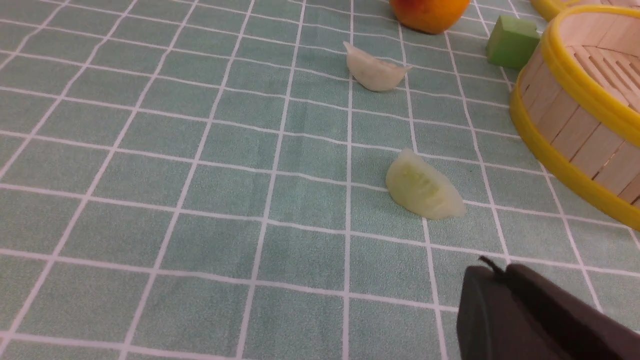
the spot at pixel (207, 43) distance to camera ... 38.1 centimetres
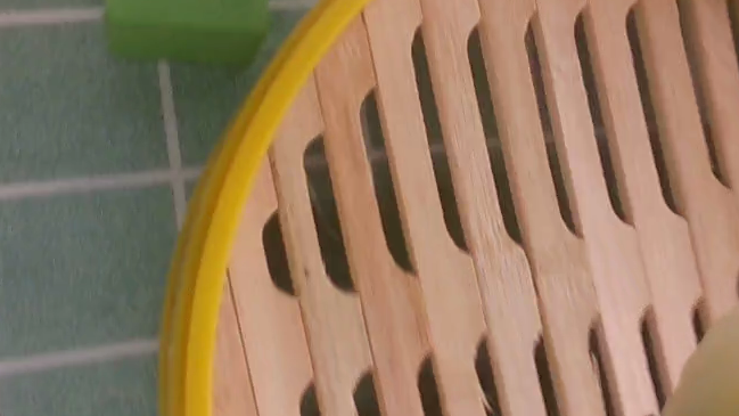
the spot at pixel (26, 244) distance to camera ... 24.2 centimetres
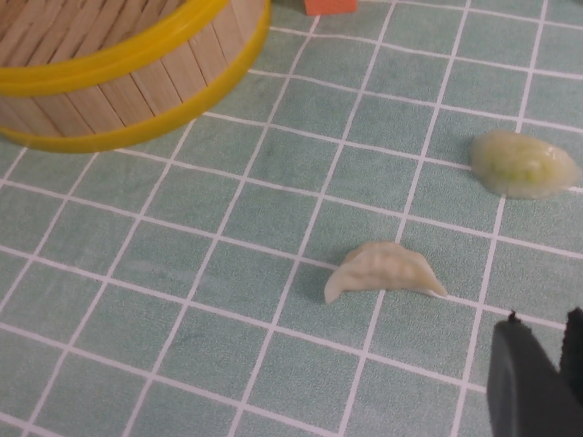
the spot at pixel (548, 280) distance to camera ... 27.0 centimetres
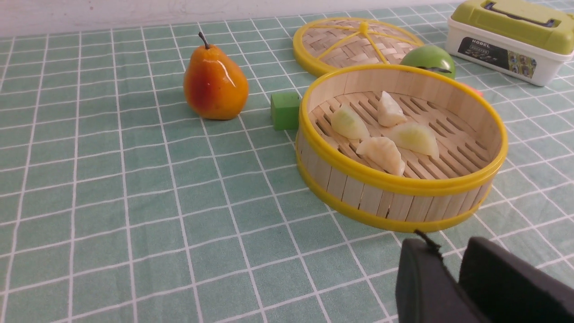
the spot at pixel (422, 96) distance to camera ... 51.8 centimetres
